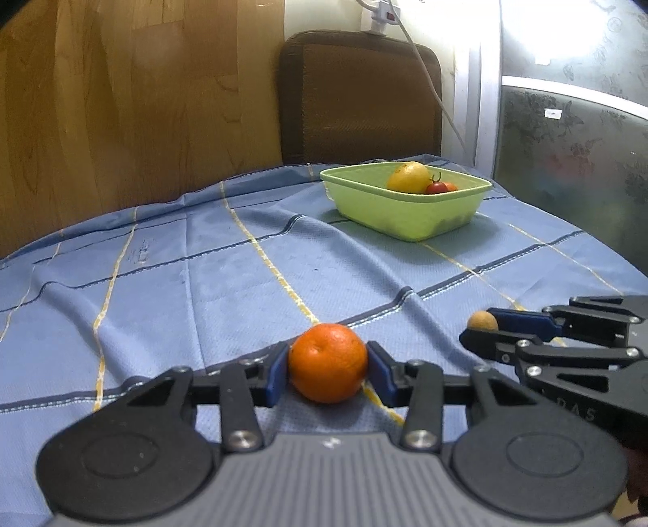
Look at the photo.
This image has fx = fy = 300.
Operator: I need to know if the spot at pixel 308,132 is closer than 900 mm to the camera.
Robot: Yes
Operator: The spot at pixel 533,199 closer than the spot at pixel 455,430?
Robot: No
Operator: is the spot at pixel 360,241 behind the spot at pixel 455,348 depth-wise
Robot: Yes
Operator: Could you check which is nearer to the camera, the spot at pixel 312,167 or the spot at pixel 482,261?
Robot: The spot at pixel 482,261
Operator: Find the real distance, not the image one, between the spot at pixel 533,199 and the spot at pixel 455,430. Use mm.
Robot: 605 mm
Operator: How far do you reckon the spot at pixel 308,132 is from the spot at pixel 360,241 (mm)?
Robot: 307 mm
